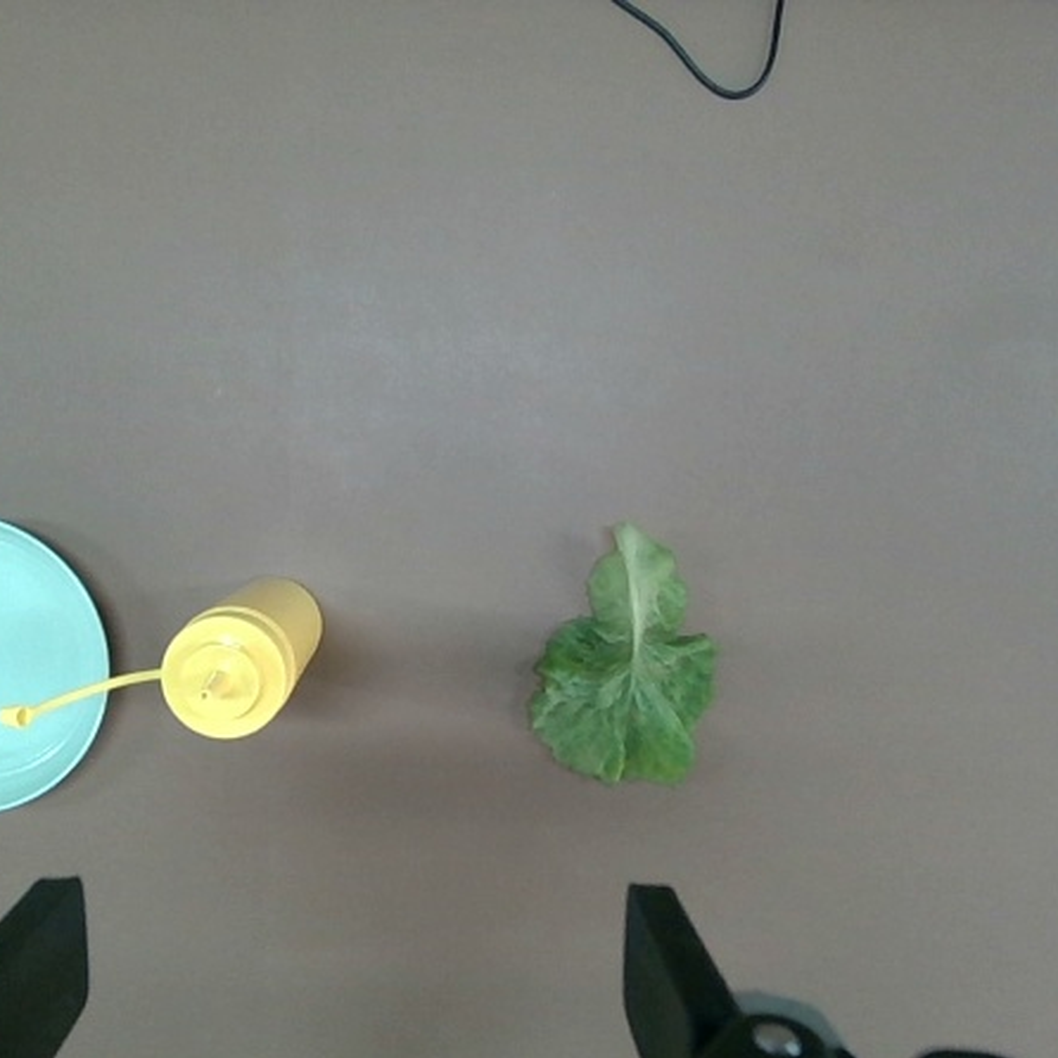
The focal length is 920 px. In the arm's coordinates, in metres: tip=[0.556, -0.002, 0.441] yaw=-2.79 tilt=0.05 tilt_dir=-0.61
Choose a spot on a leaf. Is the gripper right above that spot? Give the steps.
Leaf: at (625, 674)
Where the gripper would land: (420, 611)
Error right in the image ≈ 0.131 m
Error up in the image ≈ -0.041 m
Image right, in the arm's axes = (cos(yaw), sin(yaw)) = (cos(-2.79), sin(-2.79)) = (-0.939, -0.344)
Image up, in the arm's axes = (-sin(yaw), cos(yaw)) = (0.344, -0.939)
Move = error right × image right + error up × image up = 0.131 × (-0.939, -0.344) + (-0.041) × (0.344, -0.939) = (-0.137, -0.007) m
Goal = tip + move = (0.556, -0.002) + (-0.137, -0.007) = (0.419, -0.009) m
Length of the move = √((-0.137)² + (-0.007)²) = 0.137 m
Lined up (within 0.02 m)? 0.137 ≥ 0.02, so no
